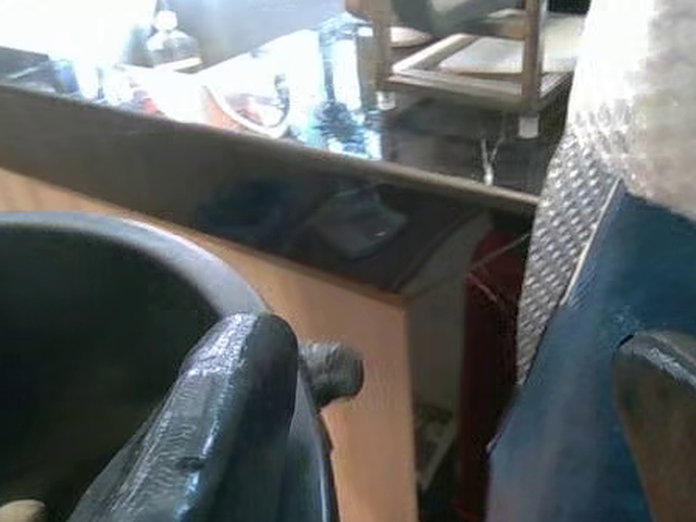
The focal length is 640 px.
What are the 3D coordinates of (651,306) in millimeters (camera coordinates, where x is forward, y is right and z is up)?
(206, 102, -15)

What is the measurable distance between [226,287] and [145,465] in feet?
0.371

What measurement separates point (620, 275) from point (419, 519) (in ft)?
1.504

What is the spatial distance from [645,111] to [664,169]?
0.056 feet

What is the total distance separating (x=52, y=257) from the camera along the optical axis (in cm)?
22.4

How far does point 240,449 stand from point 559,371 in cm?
24.6

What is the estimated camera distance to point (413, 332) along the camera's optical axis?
0.453 m

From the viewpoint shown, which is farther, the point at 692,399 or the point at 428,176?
the point at 428,176

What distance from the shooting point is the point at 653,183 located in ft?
0.585

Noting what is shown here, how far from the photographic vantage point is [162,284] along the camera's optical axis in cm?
20.1

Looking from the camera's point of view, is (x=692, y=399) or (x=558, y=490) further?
(x=558, y=490)

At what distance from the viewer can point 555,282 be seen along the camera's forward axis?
293 millimetres

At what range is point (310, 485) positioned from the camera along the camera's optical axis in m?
0.103

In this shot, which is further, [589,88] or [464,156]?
[464,156]

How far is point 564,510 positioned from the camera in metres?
0.279

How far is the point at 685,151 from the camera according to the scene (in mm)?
162

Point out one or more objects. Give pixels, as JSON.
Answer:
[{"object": "dark basket", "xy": [39, 334]}]

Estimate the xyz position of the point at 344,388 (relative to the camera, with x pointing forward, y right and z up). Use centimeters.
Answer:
(14.8, -0.1, -3.0)
